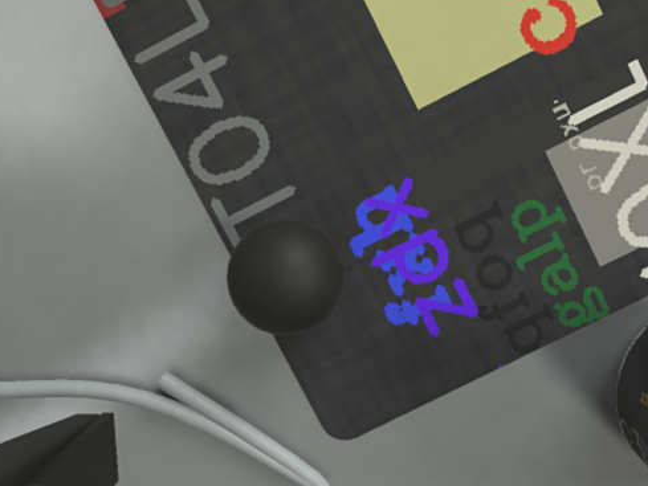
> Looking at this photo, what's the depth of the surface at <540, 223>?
228 mm
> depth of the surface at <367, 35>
226 mm
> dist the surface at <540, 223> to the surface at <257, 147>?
108 mm
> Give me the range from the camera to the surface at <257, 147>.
233 mm
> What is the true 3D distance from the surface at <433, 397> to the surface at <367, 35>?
137 mm
